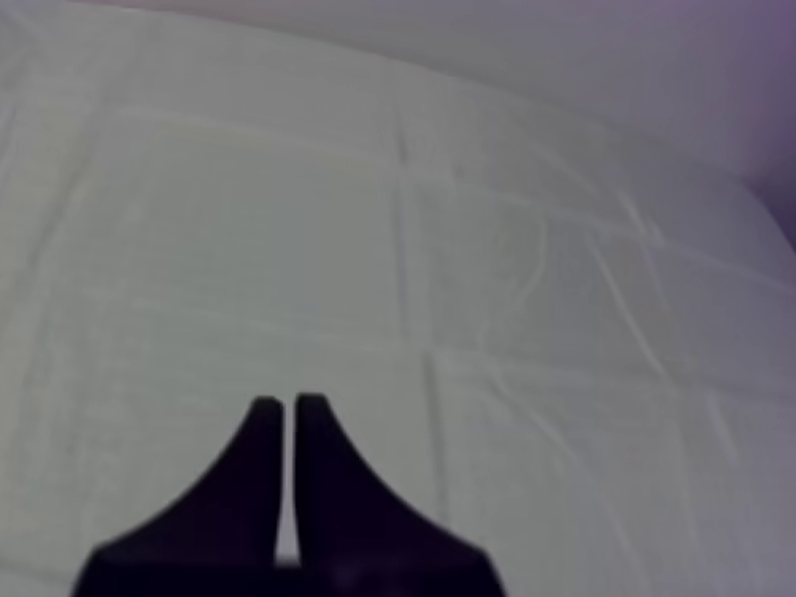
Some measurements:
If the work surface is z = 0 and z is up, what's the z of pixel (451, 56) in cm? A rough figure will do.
2 centimeters

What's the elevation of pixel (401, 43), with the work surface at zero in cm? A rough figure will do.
2 centimeters

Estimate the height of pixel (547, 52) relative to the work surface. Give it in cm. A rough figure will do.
6 centimeters

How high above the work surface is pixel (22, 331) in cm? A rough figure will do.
0 centimeters

